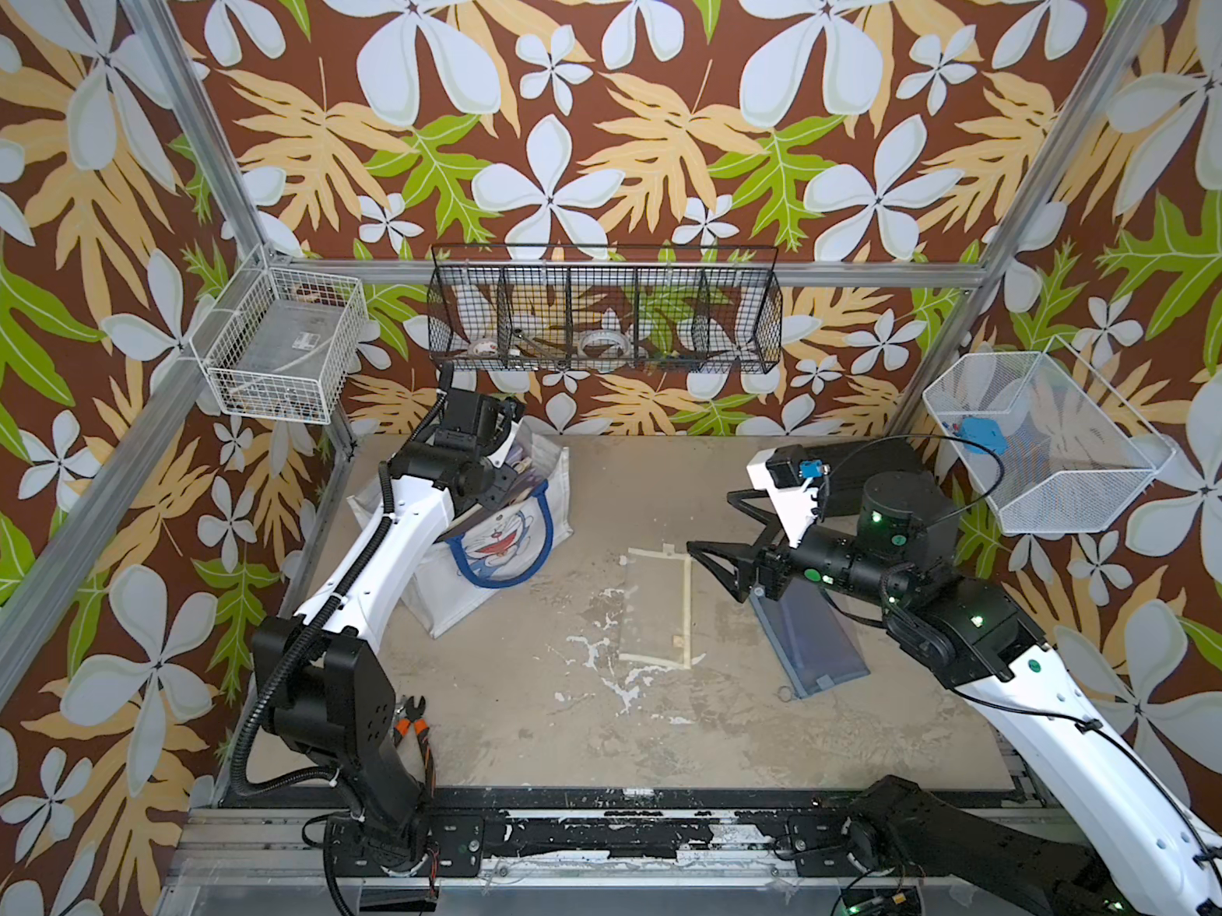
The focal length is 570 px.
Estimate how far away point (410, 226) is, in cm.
90.9
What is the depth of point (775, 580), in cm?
54.7
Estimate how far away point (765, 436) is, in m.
1.26
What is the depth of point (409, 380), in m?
1.15
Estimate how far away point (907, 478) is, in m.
0.49
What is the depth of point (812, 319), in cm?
104.6
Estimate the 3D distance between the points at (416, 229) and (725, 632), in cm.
82.8
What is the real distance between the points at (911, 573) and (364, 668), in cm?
44.6
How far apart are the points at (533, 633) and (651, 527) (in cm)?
30.8
